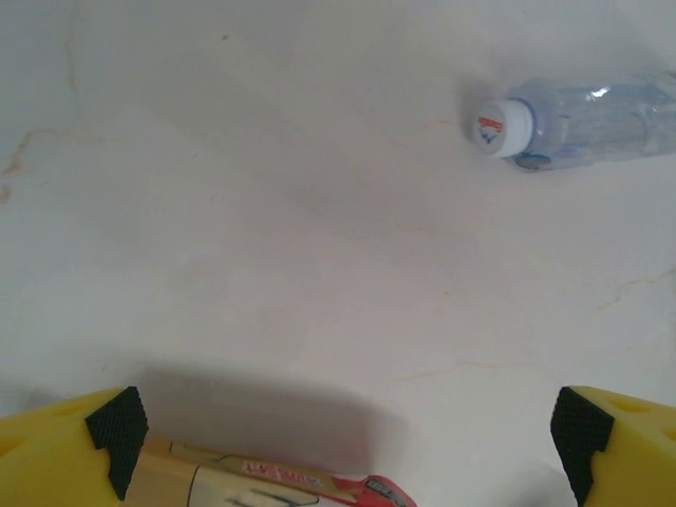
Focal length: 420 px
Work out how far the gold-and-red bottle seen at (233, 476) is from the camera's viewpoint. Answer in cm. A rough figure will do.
Depth: 16 centimeters.
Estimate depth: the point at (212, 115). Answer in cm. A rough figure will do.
Looks like 22 centimeters.
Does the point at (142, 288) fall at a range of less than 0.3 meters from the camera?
Yes
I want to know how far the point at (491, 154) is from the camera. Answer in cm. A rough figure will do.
Roughly 24 centimeters.
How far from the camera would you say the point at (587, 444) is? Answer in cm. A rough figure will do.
It's roughly 8 centimeters from the lens.
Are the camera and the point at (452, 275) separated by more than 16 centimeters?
Yes
